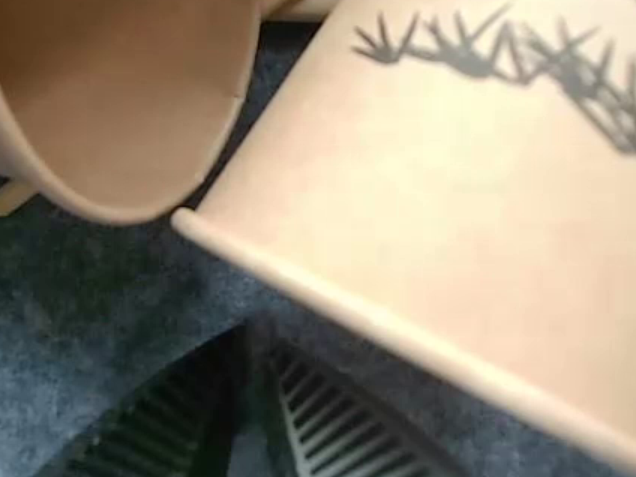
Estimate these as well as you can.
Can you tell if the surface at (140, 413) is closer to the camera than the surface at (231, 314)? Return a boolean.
True
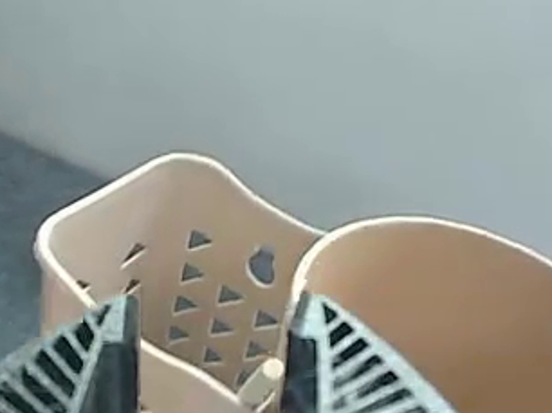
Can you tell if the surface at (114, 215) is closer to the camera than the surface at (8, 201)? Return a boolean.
True
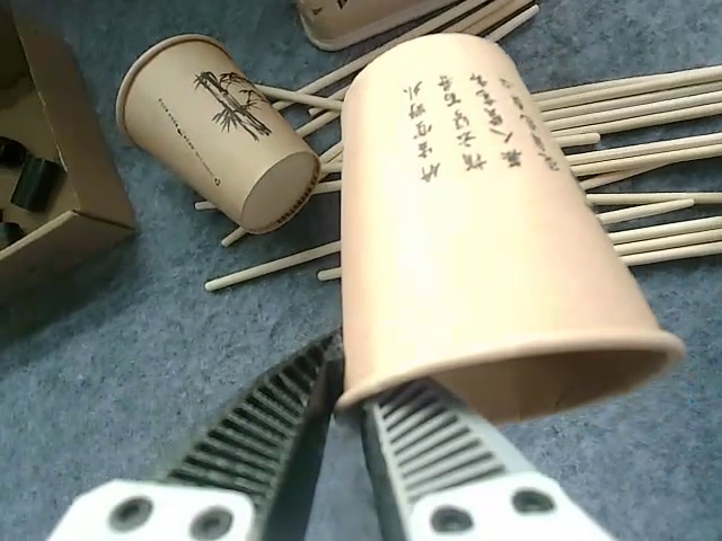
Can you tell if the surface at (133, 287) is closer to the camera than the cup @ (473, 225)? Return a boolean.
False
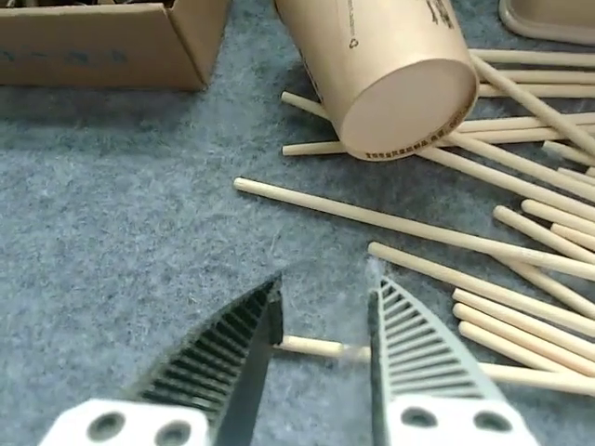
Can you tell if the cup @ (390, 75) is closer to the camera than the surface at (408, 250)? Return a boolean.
True
